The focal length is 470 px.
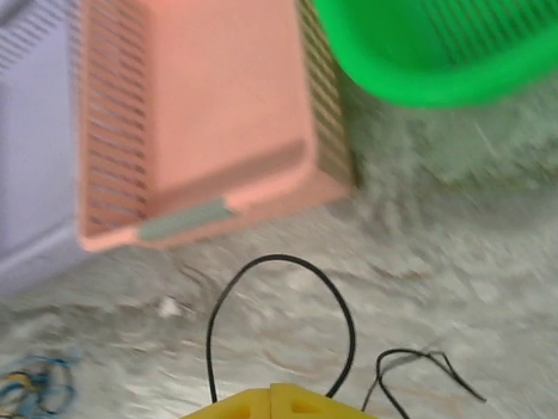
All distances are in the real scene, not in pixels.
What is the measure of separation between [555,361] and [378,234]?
125mm

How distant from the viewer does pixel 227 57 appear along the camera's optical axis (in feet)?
1.401

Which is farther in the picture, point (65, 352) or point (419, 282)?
point (65, 352)

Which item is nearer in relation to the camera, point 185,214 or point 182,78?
point 185,214

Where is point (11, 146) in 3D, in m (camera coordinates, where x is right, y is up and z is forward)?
(-0.350, 0.083, 0.601)

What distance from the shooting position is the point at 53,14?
56.2cm

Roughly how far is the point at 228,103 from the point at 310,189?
15.5 centimetres

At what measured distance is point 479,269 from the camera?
0.282 meters

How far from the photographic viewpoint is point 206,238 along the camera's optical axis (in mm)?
398

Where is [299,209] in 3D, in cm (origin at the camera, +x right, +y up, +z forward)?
(1.5, 0.0, 34.8)

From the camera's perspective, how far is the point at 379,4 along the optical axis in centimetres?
32.5

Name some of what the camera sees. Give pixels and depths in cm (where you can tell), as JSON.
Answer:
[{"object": "black cable", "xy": [276, 258]}, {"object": "knot", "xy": [12, 417], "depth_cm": 48.1}]

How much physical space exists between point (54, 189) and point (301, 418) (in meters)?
0.529

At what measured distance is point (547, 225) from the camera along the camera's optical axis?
0.269m

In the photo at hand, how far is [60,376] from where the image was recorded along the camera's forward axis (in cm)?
45.9

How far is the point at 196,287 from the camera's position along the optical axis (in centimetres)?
39.3

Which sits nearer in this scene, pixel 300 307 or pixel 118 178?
pixel 300 307

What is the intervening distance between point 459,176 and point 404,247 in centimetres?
5.7
